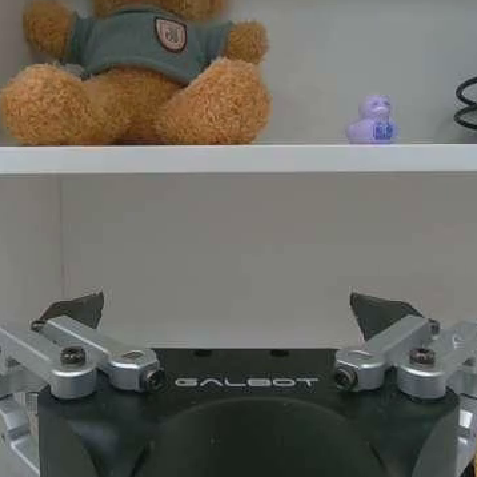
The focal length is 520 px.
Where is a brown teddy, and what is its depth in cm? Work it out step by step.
Position in the image: (169, 79)
Endpoints: (28, 39), (267, 39)
Apparent size = 267 - 28 = 239 px
Actual size ~ 22.1 cm
Depth = focal length * actual size / apparent size = 520 * 22.1 / 239 = 48.1 cm
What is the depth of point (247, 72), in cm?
39.1
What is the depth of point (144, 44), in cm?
45.7
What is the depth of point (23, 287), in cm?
47.0
